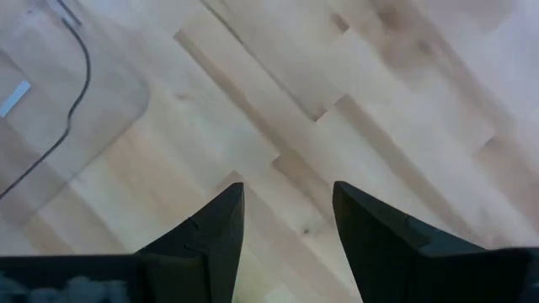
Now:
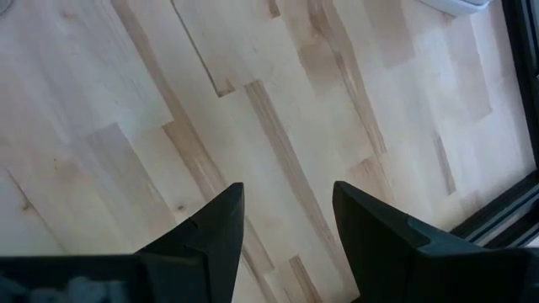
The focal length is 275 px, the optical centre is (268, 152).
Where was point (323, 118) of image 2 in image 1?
[425, 109]
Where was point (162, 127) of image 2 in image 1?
[272, 163]
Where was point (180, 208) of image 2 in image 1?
[306, 232]
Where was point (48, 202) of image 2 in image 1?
hidden
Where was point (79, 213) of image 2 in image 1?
hidden
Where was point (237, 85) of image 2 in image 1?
[328, 106]
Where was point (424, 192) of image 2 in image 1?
out of view
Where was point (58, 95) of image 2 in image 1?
[189, 160]
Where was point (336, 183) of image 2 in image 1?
on the gripper
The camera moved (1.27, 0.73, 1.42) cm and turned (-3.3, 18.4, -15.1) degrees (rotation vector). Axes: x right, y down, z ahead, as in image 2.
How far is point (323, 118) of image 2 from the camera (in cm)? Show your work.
Same point in image 1: (425, 109)
Lens distortion: small
Without the rotation = (425, 109) rotated by (3.3, -18.4, 15.1) degrees = (331, 126)
Parallax in x = 331 - 323 = 8 px, too small to triangulate
Depth by eye ≈ 28.3 cm
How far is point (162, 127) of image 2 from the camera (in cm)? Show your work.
Same point in image 1: (272, 163)
Lens distortion: small
Without the rotation = (272, 163) rotated by (3.3, -18.4, 15.1) degrees = (181, 136)
Parallax in x = 181 - 162 = 19 px
Pixels from centre = 181 - 268 = -87 px
Depth = (focal length · move right - pixels from centre · move ahead) / parallax = (275 · 1.27 - (-87) · 1.42) / 19 = (349.25 - (-123.54)) / 19 = 472.79 / 19 = 24.9 cm
